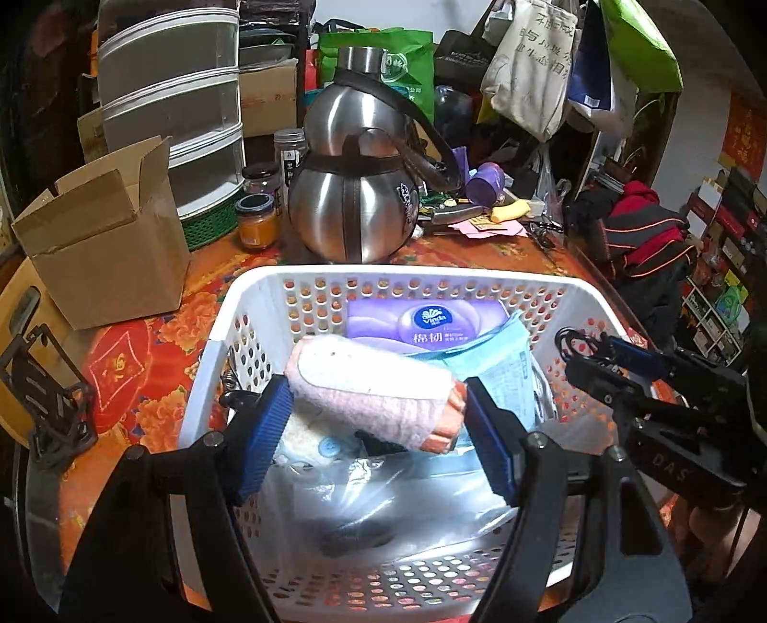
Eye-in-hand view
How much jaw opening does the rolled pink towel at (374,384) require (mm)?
34 millimetres
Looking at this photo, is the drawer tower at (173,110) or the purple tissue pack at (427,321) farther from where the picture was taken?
the drawer tower
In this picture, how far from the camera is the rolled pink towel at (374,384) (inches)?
4.2 inches
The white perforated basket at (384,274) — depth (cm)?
21.1 centimetres
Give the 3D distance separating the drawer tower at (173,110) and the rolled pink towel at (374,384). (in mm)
420 millimetres
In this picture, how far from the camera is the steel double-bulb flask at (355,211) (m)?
0.302 metres
